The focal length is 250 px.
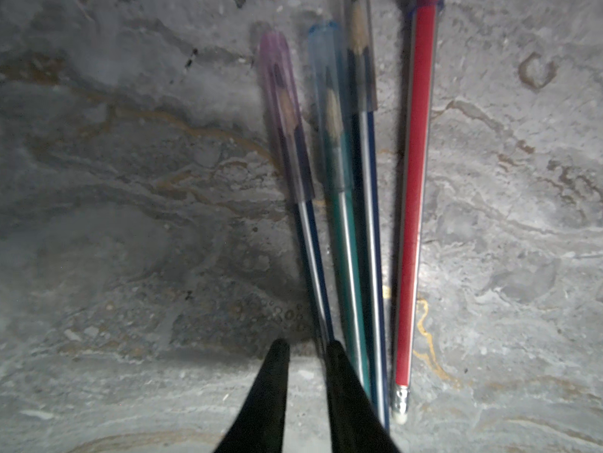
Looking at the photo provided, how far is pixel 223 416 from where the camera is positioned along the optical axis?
0.12m

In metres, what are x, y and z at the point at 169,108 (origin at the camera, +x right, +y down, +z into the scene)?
(-0.043, -0.036, 0.082)

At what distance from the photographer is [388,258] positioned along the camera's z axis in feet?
0.33

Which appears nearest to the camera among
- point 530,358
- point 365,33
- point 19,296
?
point 365,33

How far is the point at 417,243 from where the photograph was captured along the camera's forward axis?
95 millimetres

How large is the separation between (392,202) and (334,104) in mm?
40

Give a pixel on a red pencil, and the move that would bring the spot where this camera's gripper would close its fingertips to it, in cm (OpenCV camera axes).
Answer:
(415, 196), offset (3.9, -5.6, -0.7)

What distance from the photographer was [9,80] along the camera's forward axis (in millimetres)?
77

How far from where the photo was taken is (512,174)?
0.310 feet

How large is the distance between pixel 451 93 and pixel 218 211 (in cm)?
9.1

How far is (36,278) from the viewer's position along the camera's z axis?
0.09 meters

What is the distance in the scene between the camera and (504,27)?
8.1 cm

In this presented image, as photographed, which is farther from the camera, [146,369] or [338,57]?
[146,369]

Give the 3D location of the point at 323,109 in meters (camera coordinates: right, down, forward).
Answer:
(0.007, -0.036, 0.081)

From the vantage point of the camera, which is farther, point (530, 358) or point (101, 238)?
point (530, 358)

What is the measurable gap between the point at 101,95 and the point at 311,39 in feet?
0.22

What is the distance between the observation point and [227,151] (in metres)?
0.09

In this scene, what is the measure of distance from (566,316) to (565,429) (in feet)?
0.21
